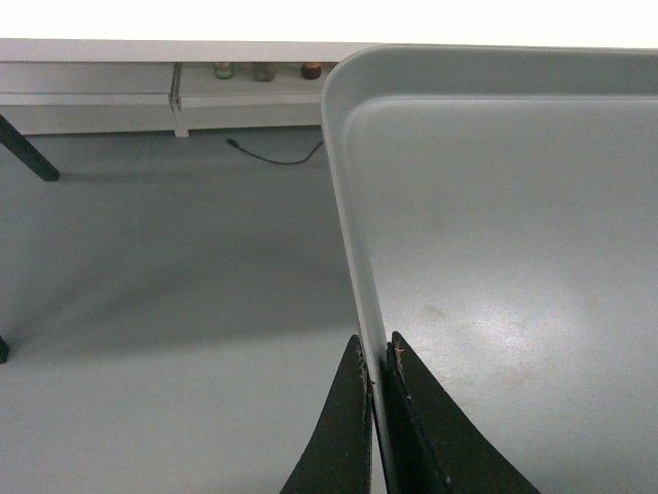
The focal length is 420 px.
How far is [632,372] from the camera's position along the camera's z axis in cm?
11.5

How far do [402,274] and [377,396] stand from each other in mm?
37

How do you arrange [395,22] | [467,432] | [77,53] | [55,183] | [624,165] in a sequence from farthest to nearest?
1. [55,183]
2. [395,22]
3. [77,53]
4. [624,165]
5. [467,432]

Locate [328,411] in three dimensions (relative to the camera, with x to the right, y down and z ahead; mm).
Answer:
(-1, 27, 72)

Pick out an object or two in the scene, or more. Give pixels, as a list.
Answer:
- grey floor [154,268]

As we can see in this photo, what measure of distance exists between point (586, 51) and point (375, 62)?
0.290 feet

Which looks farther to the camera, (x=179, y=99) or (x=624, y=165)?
(x=179, y=99)

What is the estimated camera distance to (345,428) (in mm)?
68

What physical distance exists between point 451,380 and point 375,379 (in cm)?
2.4

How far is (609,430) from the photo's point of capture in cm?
10.4

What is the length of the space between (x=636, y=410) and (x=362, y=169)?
10.2 cm

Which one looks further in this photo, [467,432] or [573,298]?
[573,298]

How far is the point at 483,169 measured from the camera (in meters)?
0.141

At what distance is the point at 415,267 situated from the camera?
11.6 centimetres

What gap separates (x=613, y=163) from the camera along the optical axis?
0.150 meters

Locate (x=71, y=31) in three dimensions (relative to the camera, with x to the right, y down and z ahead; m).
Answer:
(-0.234, -0.198, 0.366)

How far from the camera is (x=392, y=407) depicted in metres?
0.086

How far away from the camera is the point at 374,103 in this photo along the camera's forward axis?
0.485ft
